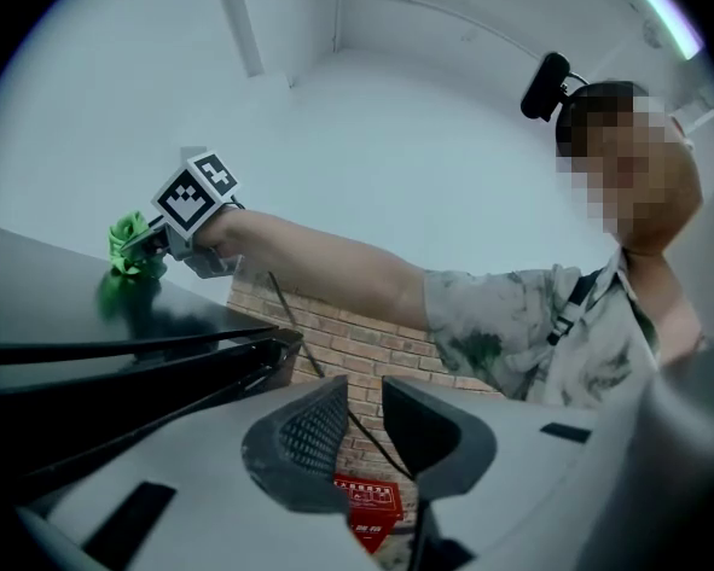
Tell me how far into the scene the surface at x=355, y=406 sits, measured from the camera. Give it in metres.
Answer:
0.660 metres from the camera.
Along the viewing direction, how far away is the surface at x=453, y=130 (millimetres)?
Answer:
It's about 679 millimetres away.
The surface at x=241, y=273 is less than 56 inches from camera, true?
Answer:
Yes.
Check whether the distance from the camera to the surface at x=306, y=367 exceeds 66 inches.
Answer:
No.
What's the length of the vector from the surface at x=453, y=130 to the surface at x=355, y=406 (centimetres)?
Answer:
Around 135.9 centimetres.
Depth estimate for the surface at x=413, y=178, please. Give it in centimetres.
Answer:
Its depth is about 61.9 centimetres.
